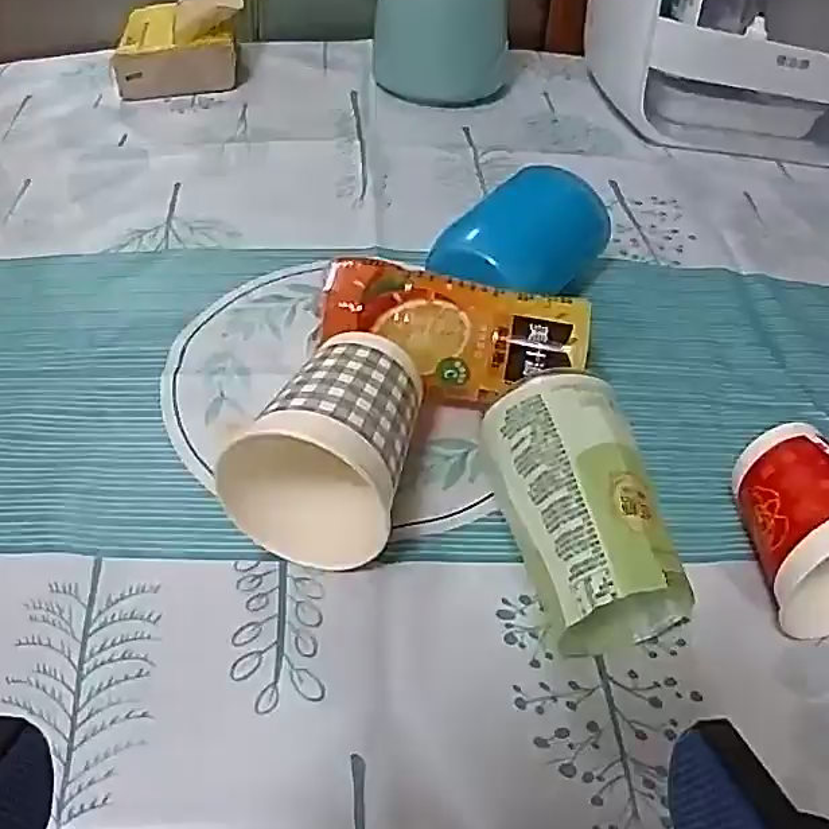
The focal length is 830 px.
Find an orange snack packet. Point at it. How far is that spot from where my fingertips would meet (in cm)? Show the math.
Where the fingertips would meet: at (348, 721), depth ≈ 13.1 cm
Orange snack packet: at (471, 342), depth ≈ 36.5 cm
Ahead = object depth - fingertip depth = 36.5 - 13.1 = 23.4 cm
Right of the fingertips ≈ 5.5 cm
Down from the fingertips ≈ -10.8 cm
Total distance = sqrt(ahead^2 + right^2 + down^2) = sqrt(23.4^2 + 5.5^2 + (-10.8)^2) = 26.4 cm
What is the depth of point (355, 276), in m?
0.37
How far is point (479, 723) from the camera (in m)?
0.31
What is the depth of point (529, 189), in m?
0.43
